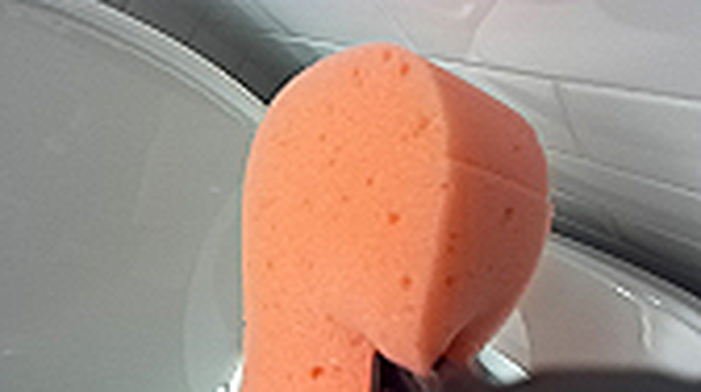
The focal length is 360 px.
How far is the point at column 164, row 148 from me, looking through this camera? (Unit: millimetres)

310 mm

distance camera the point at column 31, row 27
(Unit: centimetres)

24.0 cm

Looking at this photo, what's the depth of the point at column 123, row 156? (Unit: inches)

12.0 in

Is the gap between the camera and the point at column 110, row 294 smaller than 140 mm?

nope

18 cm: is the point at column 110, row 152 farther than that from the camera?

yep

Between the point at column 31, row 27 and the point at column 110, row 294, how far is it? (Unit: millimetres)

219 mm

